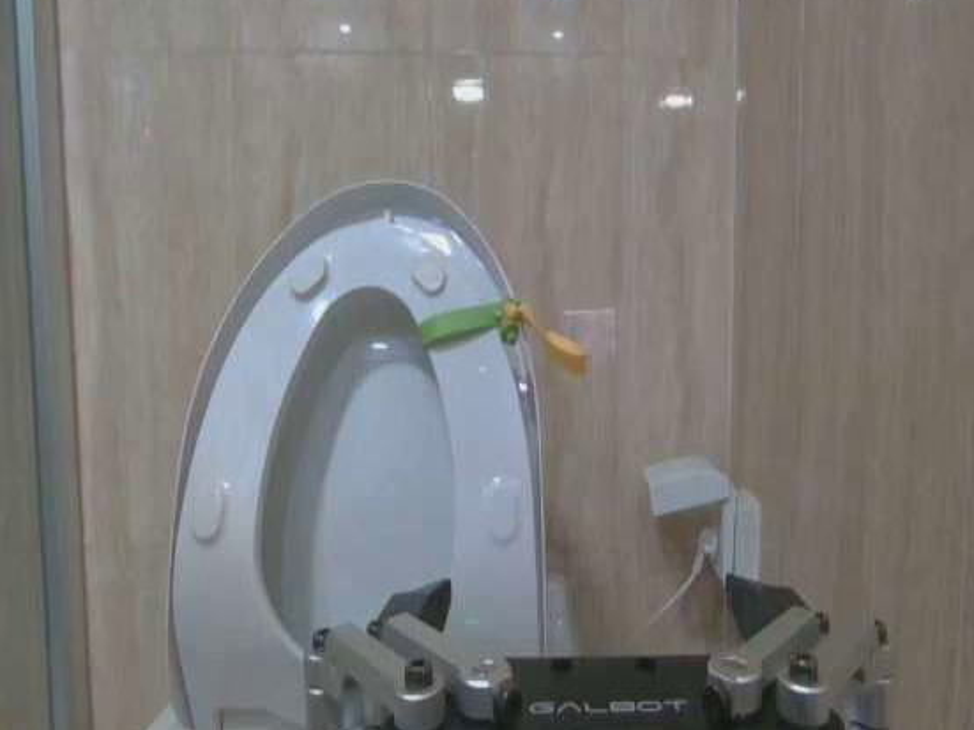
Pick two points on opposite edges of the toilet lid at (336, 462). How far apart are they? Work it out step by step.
Actual size ≈ 36.7 cm
Opposite edges: (179, 468), (538, 455)
Size in pixels = sqrt((538 - 179)^2 + (468 - 455)^2) = 359 px
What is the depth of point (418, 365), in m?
0.650
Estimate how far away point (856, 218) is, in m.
0.551
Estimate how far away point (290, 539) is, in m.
0.618
